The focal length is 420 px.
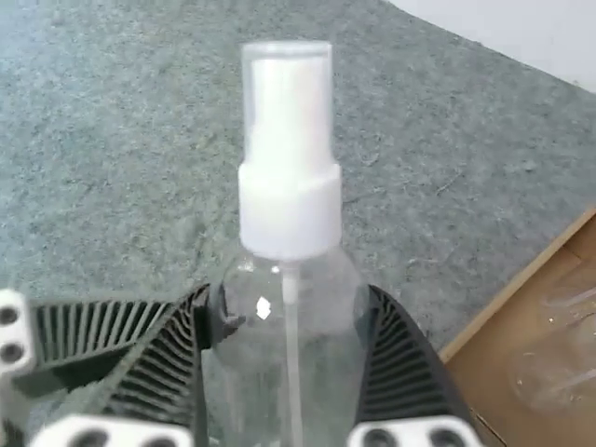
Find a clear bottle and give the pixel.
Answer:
[559, 363]

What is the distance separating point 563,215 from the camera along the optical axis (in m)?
0.325

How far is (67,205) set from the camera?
0.340 meters

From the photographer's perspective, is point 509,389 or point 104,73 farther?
point 104,73

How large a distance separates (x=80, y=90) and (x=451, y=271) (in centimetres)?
37.0

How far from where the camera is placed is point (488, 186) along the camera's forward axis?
0.334 meters

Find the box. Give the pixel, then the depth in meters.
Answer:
(491,364), 0.274 meters

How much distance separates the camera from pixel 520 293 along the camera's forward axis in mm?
294

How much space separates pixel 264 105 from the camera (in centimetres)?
9.4

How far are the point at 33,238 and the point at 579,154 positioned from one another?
45.0cm

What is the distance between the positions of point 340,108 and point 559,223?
20.0cm

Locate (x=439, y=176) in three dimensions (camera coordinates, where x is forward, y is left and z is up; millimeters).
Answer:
(339, -107, 39)

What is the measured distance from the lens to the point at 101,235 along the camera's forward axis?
32.5 centimetres

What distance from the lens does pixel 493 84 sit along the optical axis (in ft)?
1.268

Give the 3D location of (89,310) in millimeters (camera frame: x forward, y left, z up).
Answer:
(137, 70, -28)

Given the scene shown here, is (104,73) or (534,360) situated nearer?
(534,360)

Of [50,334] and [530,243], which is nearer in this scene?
[50,334]

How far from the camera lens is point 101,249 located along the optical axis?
32.0 cm

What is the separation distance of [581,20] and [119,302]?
405 millimetres
